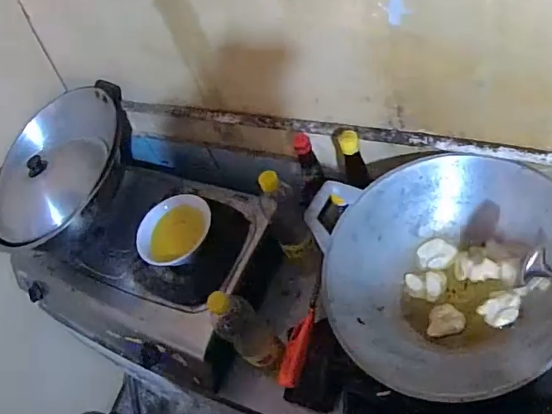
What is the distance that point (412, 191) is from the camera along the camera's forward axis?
803 mm

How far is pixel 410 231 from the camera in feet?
2.67

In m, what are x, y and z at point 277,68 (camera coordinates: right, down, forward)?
(-0.007, -0.236, 0.876)

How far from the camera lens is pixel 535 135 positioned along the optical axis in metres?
0.69

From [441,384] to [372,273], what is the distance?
197 millimetres

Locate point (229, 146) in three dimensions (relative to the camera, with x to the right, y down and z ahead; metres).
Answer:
(-0.104, -0.124, 1.088)

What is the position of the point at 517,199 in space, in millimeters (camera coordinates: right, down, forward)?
(367, -12, 721)

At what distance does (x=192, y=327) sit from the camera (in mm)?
888

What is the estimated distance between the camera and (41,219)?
1.05 meters

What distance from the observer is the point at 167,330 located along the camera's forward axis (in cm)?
90.5

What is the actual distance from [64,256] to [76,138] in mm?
250

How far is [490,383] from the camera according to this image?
62.5cm

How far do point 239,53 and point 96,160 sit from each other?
38.9 centimetres

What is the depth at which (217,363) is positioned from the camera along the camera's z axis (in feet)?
2.94

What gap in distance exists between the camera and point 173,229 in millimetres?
956
